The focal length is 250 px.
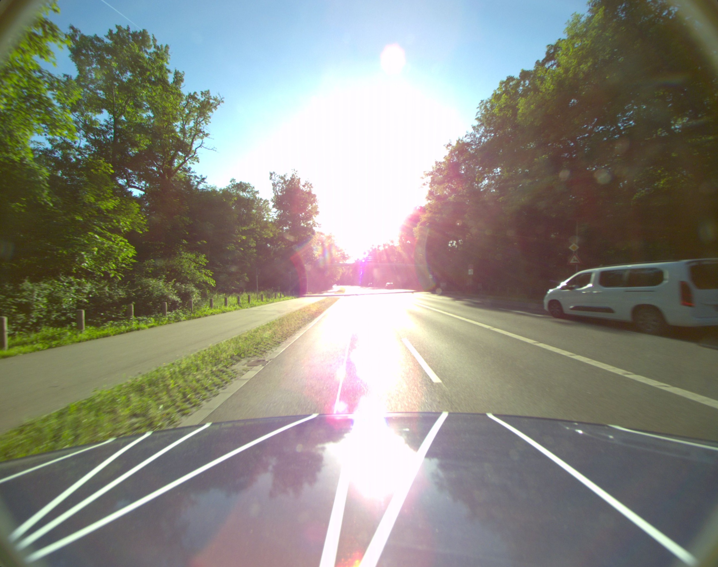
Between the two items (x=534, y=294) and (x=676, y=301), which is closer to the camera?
(x=676, y=301)

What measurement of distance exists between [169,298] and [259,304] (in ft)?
27.1

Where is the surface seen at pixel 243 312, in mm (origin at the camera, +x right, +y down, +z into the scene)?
(-7118, 1620, 15394)

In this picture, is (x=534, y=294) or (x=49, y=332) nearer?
(x=49, y=332)

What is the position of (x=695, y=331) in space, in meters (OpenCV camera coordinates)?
(7.19, 0.97, 5.41)

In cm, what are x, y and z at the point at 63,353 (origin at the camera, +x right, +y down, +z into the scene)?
(-762, 172, 646)

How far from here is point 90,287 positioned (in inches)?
376

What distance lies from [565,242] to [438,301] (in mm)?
21396

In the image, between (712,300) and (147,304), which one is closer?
(712,300)

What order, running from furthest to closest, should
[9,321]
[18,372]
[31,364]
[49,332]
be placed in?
[49,332]
[9,321]
[31,364]
[18,372]

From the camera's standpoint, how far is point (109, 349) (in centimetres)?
688

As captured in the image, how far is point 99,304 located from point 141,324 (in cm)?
141

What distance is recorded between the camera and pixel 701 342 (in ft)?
19.6

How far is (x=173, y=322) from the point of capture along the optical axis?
35.3ft

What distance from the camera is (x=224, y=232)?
23814 mm

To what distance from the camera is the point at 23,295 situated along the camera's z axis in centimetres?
695

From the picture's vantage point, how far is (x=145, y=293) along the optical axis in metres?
10.8

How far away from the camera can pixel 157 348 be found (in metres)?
6.93

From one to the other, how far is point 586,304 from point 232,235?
23675 mm

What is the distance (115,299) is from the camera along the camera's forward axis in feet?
32.1

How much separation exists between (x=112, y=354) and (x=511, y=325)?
1187cm

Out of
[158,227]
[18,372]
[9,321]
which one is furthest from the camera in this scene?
[158,227]

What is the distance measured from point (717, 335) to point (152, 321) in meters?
16.3
